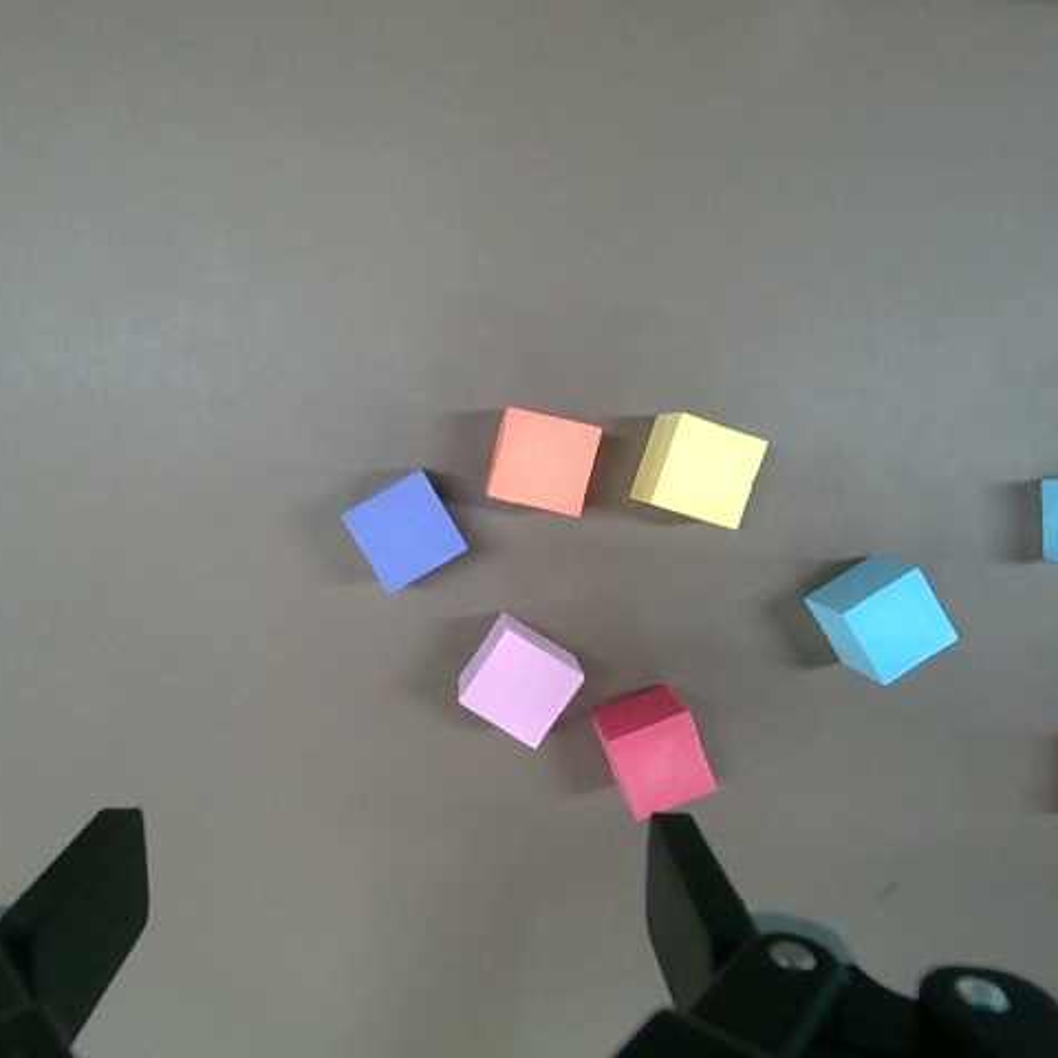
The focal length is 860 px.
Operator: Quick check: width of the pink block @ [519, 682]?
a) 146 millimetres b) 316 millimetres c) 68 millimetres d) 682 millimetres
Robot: c
